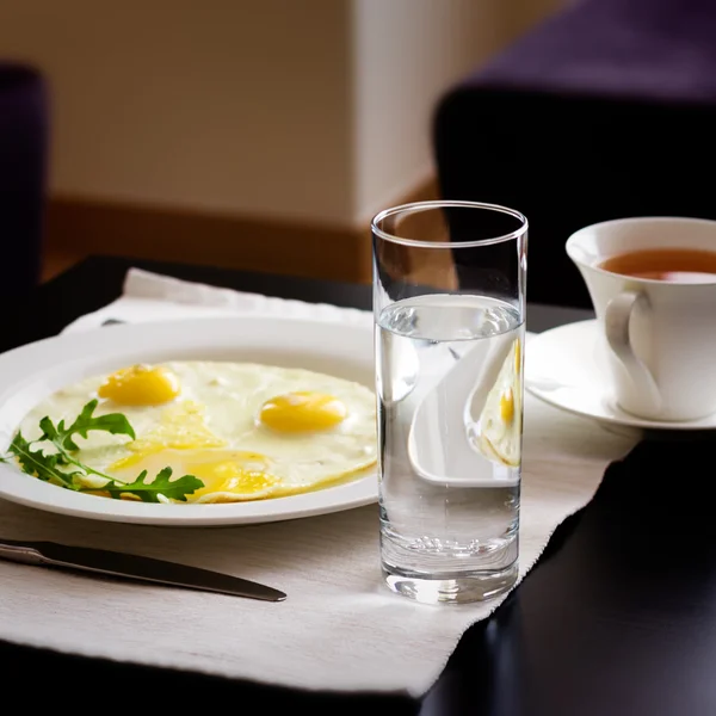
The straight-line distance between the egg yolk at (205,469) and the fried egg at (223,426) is 0.052 m.
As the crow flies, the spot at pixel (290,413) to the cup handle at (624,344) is 0.153 m.
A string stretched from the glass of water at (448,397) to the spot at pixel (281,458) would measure 0.125 m.
